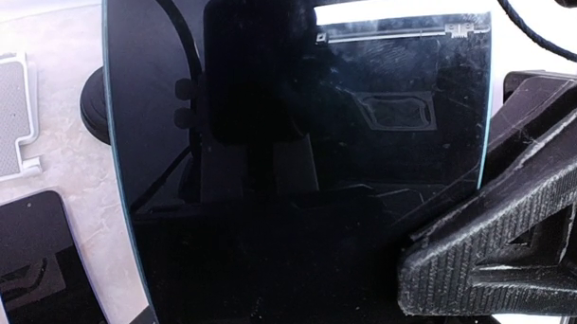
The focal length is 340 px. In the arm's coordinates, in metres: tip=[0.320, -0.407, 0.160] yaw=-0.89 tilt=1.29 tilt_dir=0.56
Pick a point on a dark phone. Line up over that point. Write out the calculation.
Dark phone: pixel (284, 138)
Spot straight below the gripper: (308, 294)
Gap right in the picture ≈ -0.027 m
Gap up in the picture ≈ 0.004 m
Picture right, in the arm's axes = (cos(yaw), sin(yaw)) = (cos(-0.89), sin(-0.89)) = (0.629, -0.777)
Picture up, in the arm's axes = (-sin(yaw), cos(yaw)) = (0.777, 0.629)
Move = gap right · picture right + gap up · picture up = -0.027 · (0.629, -0.777) + 0.004 · (0.777, 0.629) = (-0.014, 0.023) m
New position = tip + move = (0.320, -0.407) + (-0.014, 0.023) = (0.306, -0.384) m
Length of the move = √((-0.014)² + 0.023²) = 0.027 m
Lined up before the move (within 0.02 m)? 0.027 ≥ 0.02, so no
